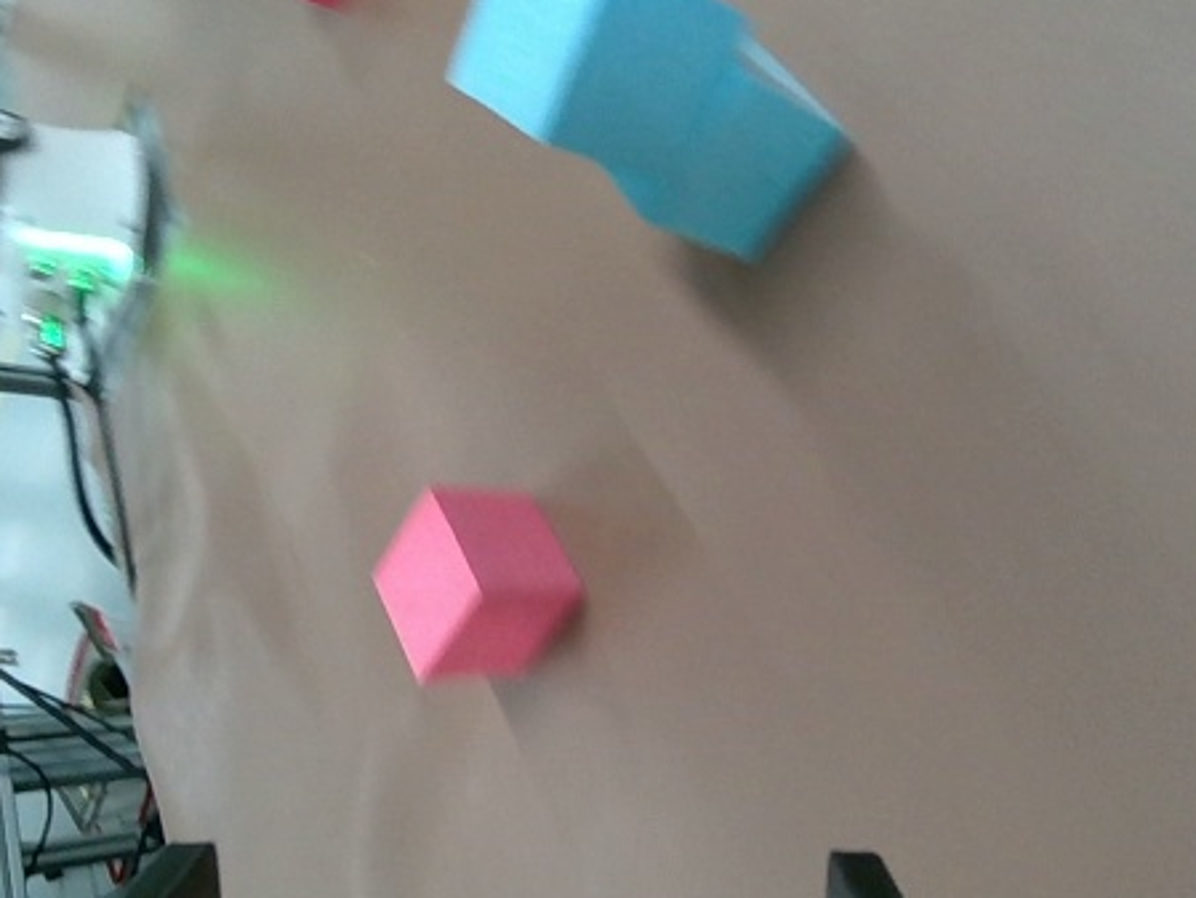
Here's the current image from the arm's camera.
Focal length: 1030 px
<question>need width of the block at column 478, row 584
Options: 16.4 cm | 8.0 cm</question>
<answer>8.0 cm</answer>
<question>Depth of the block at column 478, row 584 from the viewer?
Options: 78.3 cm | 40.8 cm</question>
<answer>40.8 cm</answer>
